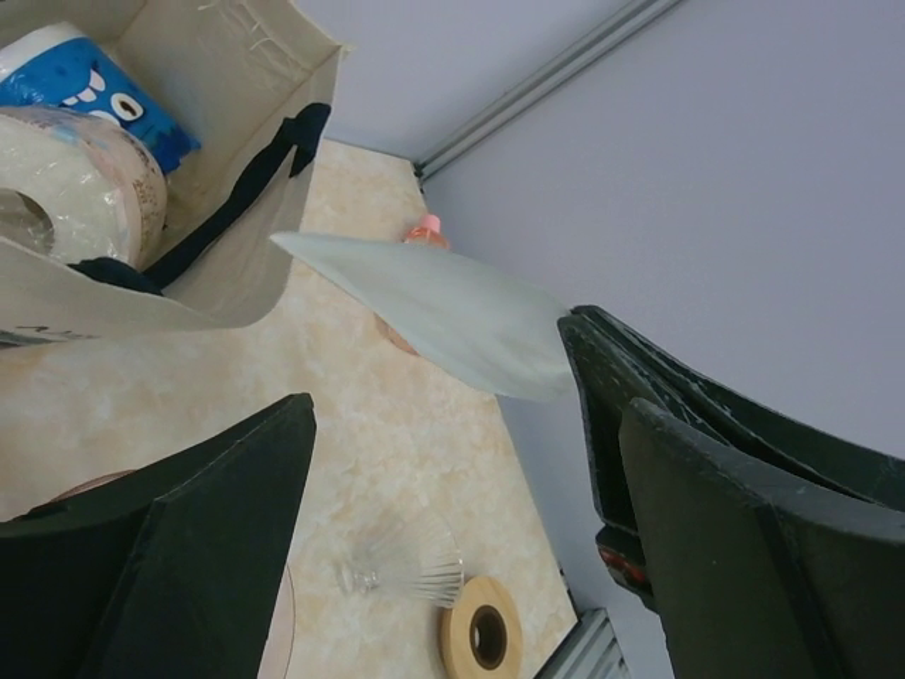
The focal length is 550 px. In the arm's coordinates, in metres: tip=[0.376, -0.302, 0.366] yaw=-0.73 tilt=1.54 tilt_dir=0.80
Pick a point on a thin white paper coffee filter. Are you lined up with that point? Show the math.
Thin white paper coffee filter: pixel (482, 324)
Going straight down, the gripper lands at: (42, 596)
Offset right in the picture ~ 0.024 m
Offset up in the picture ~ 0.051 m
Picture right, in the arm's axes = (cos(yaw), sin(yaw)) = (cos(-0.73), sin(-0.73)) = (0.745, -0.667)
Picture up, in the arm's axes = (-sin(yaw), cos(yaw)) = (0.667, 0.745)
Move = offset right * picture right + offset up * picture up = 0.024 * (0.745, -0.667) + 0.051 * (0.667, 0.745) = (0.052, 0.022) m
New position = tip + move = (0.376, -0.302) + (0.052, 0.022) = (0.428, -0.280) m
Length of the move = sqrt(0.052**2 + 0.022**2) = 0.056 m
Lined up (within 0.02 m)? 0.056 >= 0.02, so no
